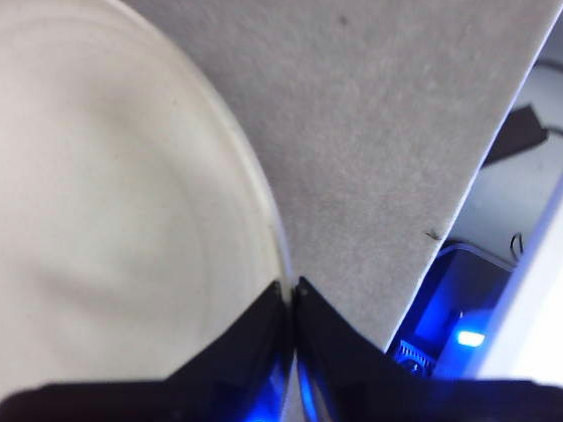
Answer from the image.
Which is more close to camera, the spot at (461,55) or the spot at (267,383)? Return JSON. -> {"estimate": "spot at (267,383)"}
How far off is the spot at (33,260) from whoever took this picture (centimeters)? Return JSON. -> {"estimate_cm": 18.0}
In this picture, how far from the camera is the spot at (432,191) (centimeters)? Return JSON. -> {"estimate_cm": 29.8}
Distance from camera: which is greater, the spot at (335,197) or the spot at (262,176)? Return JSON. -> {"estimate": "spot at (335,197)"}
